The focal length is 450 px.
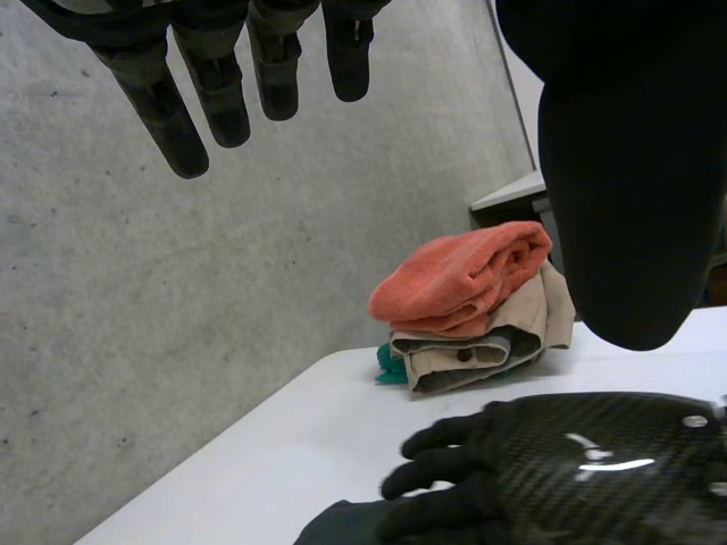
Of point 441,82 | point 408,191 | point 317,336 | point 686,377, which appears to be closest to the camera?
point 686,377

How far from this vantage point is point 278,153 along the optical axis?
954mm

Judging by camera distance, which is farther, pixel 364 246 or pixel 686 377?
pixel 364 246

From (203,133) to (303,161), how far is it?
0.841 ft

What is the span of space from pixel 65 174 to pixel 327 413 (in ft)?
1.64

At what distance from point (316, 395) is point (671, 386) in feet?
1.63

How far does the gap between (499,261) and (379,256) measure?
660 millimetres

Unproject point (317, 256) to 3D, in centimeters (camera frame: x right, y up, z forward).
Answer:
(-10.5, 4.5, 99.6)

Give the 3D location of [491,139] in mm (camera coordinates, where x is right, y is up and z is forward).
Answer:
(585, 635, 2055)

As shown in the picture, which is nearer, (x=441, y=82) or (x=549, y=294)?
(x=549, y=294)

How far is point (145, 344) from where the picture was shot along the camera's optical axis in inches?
26.06

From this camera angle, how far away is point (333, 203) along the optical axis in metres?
1.07

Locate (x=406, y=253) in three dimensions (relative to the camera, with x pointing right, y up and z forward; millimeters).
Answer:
(120, 66, 1296)

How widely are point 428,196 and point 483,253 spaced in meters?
0.97

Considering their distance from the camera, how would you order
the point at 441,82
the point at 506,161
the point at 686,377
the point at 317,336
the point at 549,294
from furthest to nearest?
the point at 506,161
the point at 441,82
the point at 317,336
the point at 549,294
the point at 686,377

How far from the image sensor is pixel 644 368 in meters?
0.48

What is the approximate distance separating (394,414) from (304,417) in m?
0.16

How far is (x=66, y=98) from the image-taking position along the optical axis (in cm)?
63.2

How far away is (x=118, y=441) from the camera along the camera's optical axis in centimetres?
60.9

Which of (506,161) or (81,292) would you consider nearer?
(81,292)

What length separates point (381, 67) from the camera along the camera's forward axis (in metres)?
1.36

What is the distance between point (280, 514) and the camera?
0.45 metres

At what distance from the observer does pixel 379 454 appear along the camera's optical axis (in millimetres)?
497
